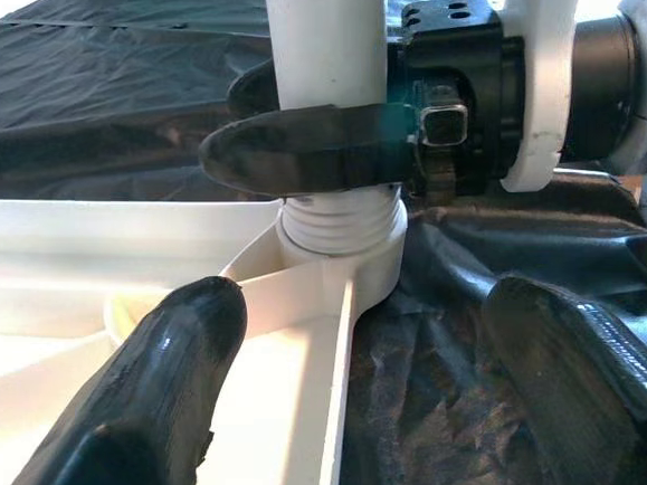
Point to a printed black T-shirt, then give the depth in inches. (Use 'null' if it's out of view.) null
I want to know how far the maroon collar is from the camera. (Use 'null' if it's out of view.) null
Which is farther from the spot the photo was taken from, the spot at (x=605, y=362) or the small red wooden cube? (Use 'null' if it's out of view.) null
